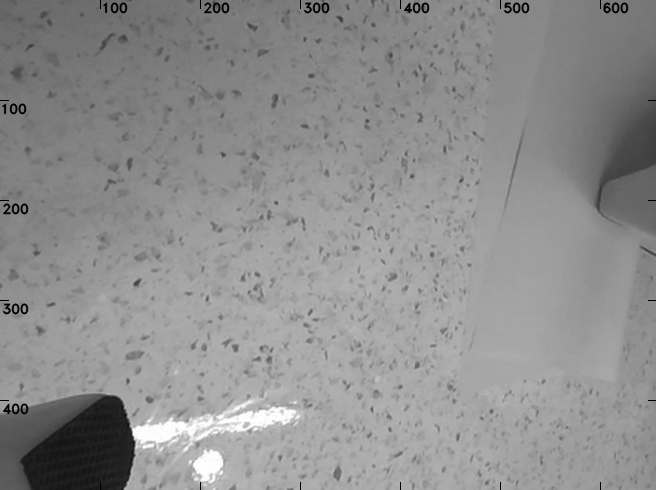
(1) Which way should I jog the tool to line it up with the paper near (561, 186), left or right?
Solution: Right.
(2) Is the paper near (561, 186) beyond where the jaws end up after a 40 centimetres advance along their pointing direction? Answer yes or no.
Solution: No.
